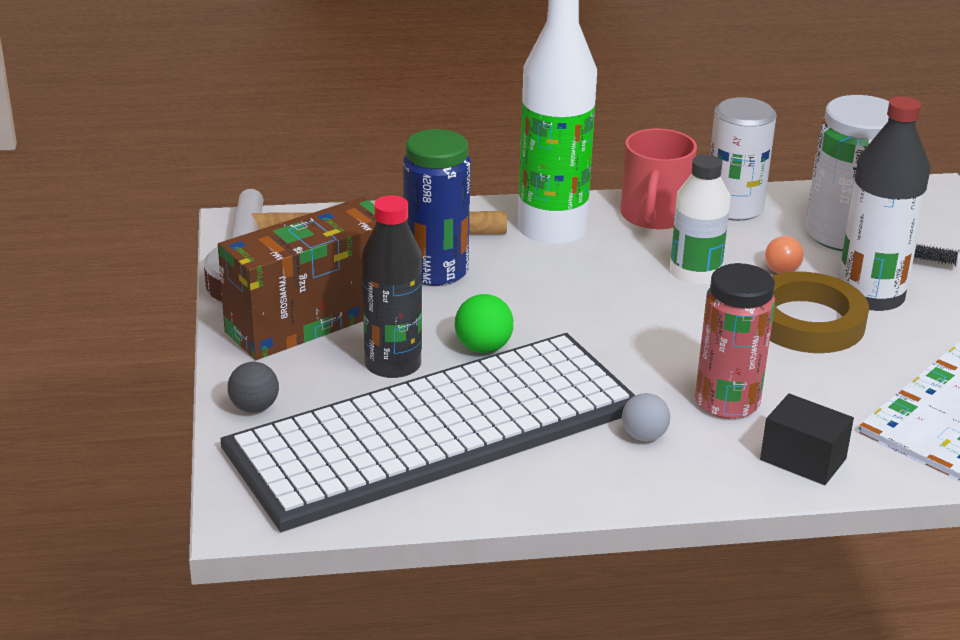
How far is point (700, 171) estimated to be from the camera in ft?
5.213

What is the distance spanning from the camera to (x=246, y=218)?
168.8cm

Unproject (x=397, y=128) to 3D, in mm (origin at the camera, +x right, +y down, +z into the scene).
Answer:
(-179, -416, 3459)

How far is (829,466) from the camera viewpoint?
135.9cm

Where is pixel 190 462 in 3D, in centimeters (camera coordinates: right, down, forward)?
(-44.9, 22.1, 246.7)

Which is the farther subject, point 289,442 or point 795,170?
point 795,170

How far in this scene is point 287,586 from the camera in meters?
2.236

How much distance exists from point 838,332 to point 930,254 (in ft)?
0.673

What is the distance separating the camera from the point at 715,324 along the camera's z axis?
1.398m

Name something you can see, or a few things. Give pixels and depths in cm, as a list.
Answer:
- can [744, 152]: 170.8 cm

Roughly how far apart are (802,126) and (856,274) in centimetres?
197.6

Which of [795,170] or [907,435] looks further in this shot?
[795,170]

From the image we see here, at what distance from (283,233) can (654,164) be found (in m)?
0.424

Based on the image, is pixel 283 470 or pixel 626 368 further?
pixel 626 368

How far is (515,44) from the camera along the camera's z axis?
12.652ft

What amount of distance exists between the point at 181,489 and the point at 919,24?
8.038ft

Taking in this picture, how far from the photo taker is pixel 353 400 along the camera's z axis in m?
1.432

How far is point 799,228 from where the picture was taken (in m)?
1.747
